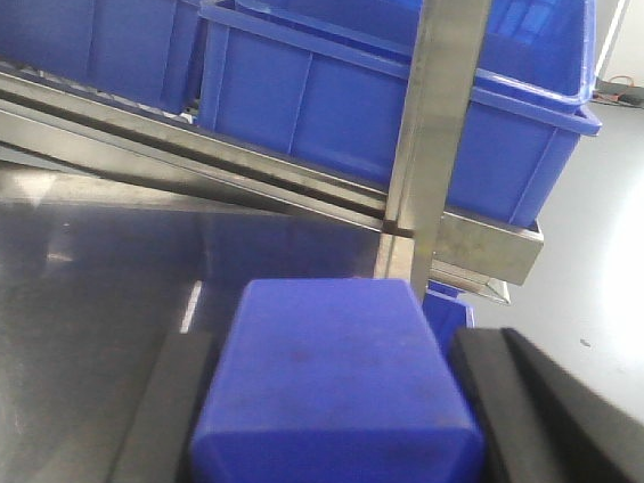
Query: Looking at this photo, what's the depth of the spot at (585, 256)? Use cm.
Result: 209.9 cm
Query: Find the real distance, not the image one, between the spot at (217, 31) and the spot at (355, 3). Use cm.
Result: 33.7 cm
Query: Which of the spot at (217, 31) and the spot at (543, 305) is at the front, depth-wise?
Result: the spot at (217, 31)
